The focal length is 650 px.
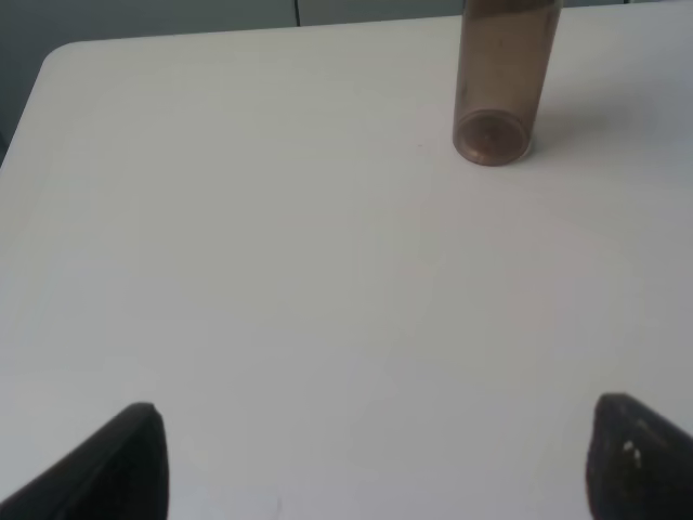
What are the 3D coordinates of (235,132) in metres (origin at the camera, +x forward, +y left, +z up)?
(0.545, 0.097, 0.109)

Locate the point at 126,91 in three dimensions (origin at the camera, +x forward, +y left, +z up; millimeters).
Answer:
(577, 197, 150)

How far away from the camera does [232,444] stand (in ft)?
1.230

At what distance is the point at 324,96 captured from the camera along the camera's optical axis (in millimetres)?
572

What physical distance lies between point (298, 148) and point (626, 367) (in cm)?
29.2

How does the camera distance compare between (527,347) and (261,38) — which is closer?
(527,347)

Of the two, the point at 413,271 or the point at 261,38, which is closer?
the point at 413,271

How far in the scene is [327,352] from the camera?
0.412m

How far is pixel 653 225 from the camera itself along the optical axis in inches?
18.76

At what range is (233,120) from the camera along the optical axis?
0.553 m

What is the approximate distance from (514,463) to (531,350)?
7.6 cm

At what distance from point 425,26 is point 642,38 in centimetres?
20.3

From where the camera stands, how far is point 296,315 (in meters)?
0.430

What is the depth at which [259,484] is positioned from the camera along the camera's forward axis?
360mm

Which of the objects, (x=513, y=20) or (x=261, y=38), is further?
(x=261, y=38)

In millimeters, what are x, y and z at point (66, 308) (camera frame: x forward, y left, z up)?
(436, 188, -29)

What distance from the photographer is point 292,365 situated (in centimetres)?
40.7

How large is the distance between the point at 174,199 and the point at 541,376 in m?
0.292

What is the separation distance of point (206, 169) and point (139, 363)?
0.573 feet

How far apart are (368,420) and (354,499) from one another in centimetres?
4.6

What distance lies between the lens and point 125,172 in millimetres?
516
